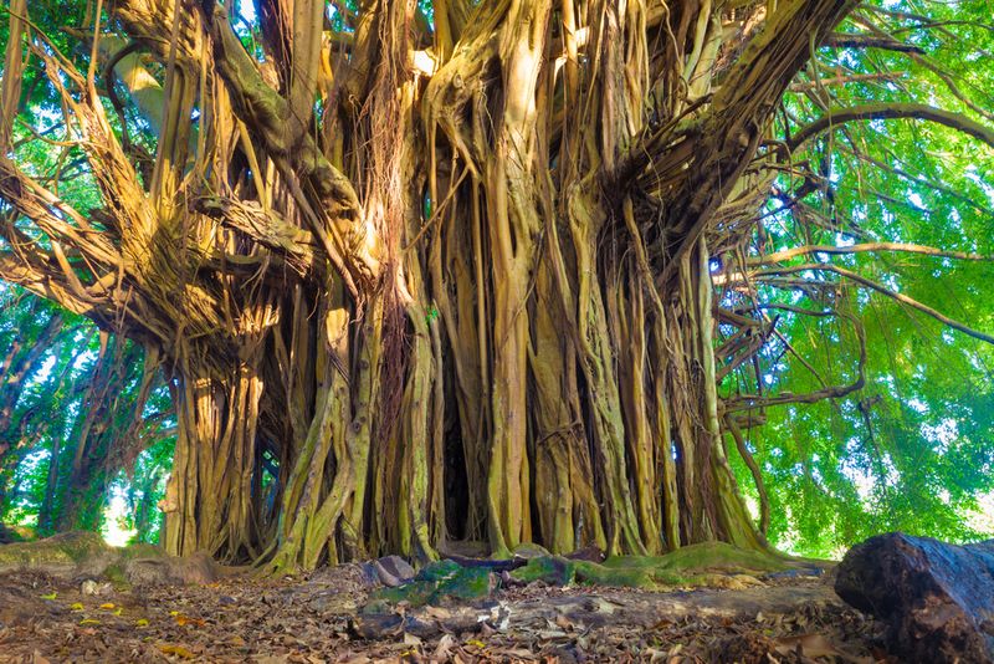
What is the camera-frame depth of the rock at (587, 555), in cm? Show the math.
Edges: (565, 555), (605, 559)
Real size across the line of sight ≈ 18.1 cm
Apparent size = √((605 − 565)² + (559 − 555)²) = 40 px
Focal length ≈ 750 px
Distance from the camera = focal length × real size / apparent size = 750 × 18.1 / 40 = 339.4 cm
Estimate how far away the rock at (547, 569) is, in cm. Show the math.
Edges: (511, 571), (574, 577)
Real size across the line of sight ≈ 23.8 cm
Apparent size = √((574 − 511)² + (577 − 571)²) = 63 px
Distance from the camera = focal length × real size / apparent size = 750 × 23.8 / 63 = 283.3 cm
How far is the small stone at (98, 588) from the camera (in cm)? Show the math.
Edges: (79, 587), (113, 587)
Real size across the line of sight ≈ 11.5 cm
Apparent size = 113 − 79 = 34 px
Distance from the camera = focal length × real size / apparent size = 750 × 11.5 / 34 = 253.7 cm
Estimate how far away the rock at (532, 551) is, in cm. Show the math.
Edges: (513, 555), (550, 552)
Real size across the line of sight ≈ 16.6 cm
Apparent size = √((550 − 513)² + (555 − 552)²) = 37 px
Distance from the camera = focal length × real size / apparent size = 750 × 16.6 / 37 = 336.5 cm
